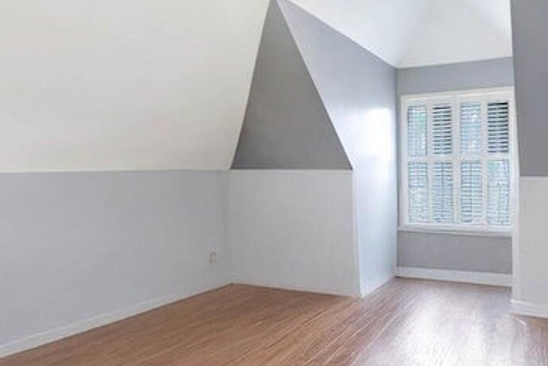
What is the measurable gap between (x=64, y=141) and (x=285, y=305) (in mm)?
2320

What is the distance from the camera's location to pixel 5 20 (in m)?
2.48

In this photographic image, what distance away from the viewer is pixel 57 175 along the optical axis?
372 cm

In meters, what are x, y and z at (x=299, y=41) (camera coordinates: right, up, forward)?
(0.22, 1.14, 3.71)

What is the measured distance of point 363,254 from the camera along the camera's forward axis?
458cm

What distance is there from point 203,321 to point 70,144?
175 cm

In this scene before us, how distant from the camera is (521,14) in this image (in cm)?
285

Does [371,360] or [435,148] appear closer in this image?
[371,360]

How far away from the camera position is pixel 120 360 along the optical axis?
3252mm

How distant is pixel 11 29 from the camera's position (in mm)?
2542

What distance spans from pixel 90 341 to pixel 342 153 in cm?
257

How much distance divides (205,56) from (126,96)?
65 centimetres

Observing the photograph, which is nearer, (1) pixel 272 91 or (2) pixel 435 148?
(1) pixel 272 91

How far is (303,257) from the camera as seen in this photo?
15.9 ft

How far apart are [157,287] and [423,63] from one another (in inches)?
145

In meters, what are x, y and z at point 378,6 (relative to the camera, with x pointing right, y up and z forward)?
(0.96, 1.61, 4.14)

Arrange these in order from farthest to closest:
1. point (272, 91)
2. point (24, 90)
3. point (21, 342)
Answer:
point (272, 91) > point (21, 342) > point (24, 90)

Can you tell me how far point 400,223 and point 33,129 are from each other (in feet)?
12.6

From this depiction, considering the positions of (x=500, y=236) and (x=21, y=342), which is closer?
(x=21, y=342)

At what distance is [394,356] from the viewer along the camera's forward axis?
3069mm

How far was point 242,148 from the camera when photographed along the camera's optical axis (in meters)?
4.98

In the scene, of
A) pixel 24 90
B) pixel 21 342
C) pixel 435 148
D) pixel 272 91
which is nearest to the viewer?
pixel 24 90

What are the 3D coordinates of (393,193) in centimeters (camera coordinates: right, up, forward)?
(139, -12, 527)
